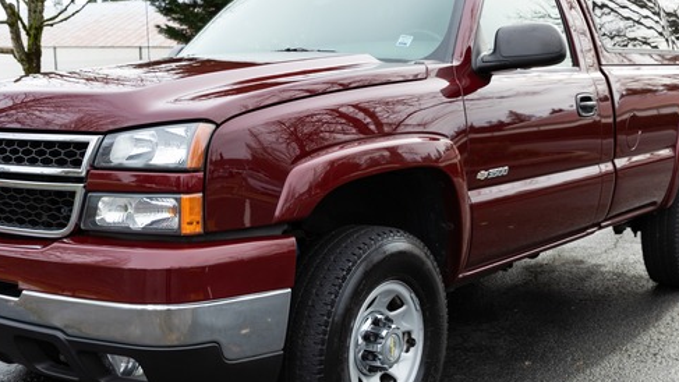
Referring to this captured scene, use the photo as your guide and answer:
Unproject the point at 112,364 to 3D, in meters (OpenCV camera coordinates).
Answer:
(-0.71, 0.54, 2.64)

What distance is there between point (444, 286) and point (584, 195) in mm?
1134

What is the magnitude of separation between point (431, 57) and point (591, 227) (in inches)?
61.1

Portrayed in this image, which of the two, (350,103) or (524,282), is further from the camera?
(524,282)

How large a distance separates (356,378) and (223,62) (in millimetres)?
1368

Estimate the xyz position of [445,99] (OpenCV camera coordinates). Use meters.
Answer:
(0.42, -0.36, 3.34)

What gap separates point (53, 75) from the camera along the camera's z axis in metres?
3.24

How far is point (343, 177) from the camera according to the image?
9.29 feet

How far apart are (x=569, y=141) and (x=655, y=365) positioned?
117cm

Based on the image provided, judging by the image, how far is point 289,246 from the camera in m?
2.68

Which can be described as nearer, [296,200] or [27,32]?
[296,200]

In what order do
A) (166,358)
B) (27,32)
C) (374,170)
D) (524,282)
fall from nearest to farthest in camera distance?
1. (166,358)
2. (374,170)
3. (524,282)
4. (27,32)

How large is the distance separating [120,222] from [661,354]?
296cm

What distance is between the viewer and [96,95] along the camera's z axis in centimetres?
270

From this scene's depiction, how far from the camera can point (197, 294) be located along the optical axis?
8.11ft

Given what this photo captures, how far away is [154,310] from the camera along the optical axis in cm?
244

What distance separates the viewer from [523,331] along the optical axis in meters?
4.70

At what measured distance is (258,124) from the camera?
265 centimetres

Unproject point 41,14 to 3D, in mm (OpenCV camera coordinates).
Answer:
(-4879, -2883, 13619)

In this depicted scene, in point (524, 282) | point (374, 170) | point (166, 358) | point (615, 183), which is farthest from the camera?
point (524, 282)

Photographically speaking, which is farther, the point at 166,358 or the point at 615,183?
the point at 615,183

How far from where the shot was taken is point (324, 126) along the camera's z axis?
2831mm

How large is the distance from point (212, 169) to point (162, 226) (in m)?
0.23
